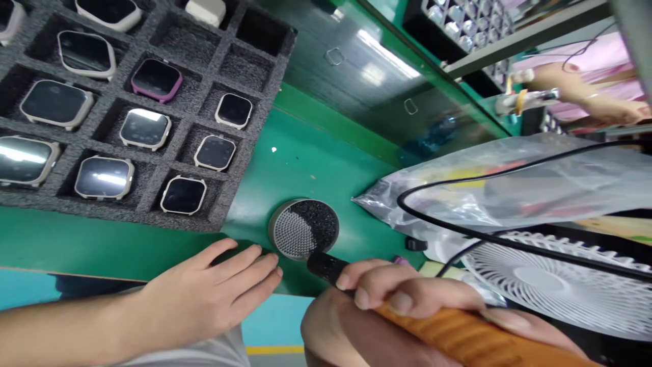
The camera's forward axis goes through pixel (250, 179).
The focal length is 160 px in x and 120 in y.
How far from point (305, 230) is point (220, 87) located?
280mm

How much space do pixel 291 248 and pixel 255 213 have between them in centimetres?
8.6

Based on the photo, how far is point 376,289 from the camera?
4.92 inches

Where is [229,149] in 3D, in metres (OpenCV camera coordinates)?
(-0.024, -0.045, 0.183)

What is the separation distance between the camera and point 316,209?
24.3 cm

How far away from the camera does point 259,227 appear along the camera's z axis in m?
0.23

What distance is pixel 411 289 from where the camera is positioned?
0.375ft

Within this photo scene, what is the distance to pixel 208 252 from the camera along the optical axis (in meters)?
0.17

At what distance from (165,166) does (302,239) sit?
0.23 metres

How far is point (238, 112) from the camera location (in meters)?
0.23

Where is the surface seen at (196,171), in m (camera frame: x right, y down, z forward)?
(-0.056, -0.011, 0.167)

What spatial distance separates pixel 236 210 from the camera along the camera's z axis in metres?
0.22

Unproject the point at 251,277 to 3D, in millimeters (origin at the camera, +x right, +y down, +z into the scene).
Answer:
(2, 136, 169)

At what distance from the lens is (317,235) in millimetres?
252

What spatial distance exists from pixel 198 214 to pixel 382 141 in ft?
1.30

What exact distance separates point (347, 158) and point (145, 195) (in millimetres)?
317

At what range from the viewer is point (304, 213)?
0.787ft
